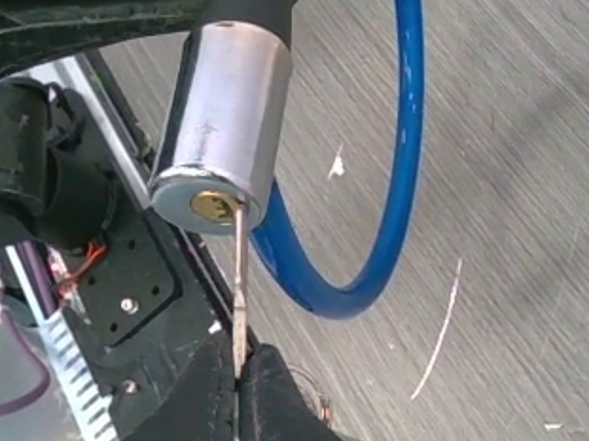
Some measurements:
[request] Point (224,91) — depth in cm?
[reply] 16.8 centimetres.
[request] Distance of point (374,438) from the lens in cm?
[reply] 44.2 centimetres.
[request] Depth of point (557,182) from the viewer in cm?
[reply] 43.0 centimetres.
[request] Quick check: how far is point (180,332) from point (557,182) in cm?
[reply] 24.1 centimetres.
[request] Of point (440,432) and point (180,332), which one is farther from the camera?
[reply] Point (180,332).
[request] farther from camera: point (86,328) or point (192,390)?
[reply] Point (86,328).
